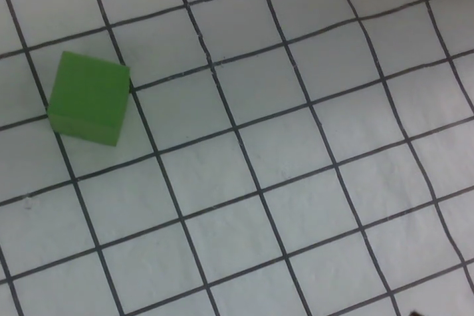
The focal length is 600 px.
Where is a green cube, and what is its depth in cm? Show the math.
Pixel: (86, 110)
Edge pixels: (79, 137), (99, 59)
Span in pixels = sqrt((99 - 79)^2 + (137 - 59)^2) = 81 px
Physical span ≈ 4.4 cm
Distance = focal length * physical span / span in pixels = 600 * 4.4 / 81 = 32.6 cm
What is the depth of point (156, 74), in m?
0.35
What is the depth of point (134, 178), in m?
0.34
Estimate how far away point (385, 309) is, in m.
0.34
